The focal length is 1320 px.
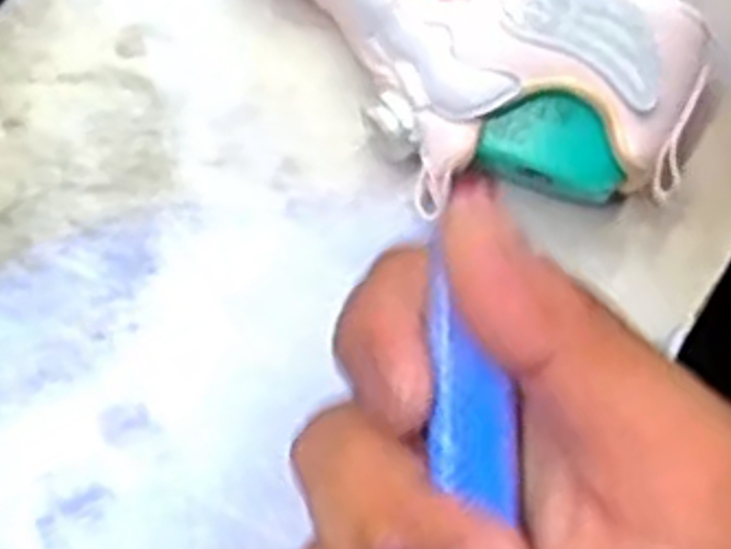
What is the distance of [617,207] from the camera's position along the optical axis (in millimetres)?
490

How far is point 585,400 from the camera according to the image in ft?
0.75

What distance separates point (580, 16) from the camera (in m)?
0.45

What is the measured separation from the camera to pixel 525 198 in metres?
0.49

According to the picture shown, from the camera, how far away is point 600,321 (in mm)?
231

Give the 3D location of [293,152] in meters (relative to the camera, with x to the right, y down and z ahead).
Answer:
(-0.027, -0.046, 0.500)

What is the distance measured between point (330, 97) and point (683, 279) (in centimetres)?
14.9

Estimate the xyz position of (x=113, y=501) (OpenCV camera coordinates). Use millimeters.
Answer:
(-86, 78, 451)

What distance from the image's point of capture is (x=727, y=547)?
0.22 meters

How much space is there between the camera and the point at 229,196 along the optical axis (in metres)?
0.49

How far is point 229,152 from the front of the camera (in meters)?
0.50

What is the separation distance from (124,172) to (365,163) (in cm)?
9.1

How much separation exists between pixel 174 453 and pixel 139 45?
16.4 centimetres

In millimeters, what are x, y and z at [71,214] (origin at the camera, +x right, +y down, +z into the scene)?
(-110, -23, 491)

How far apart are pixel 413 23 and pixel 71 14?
14.6 centimetres

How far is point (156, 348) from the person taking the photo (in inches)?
18.53

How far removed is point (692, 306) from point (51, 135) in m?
0.25
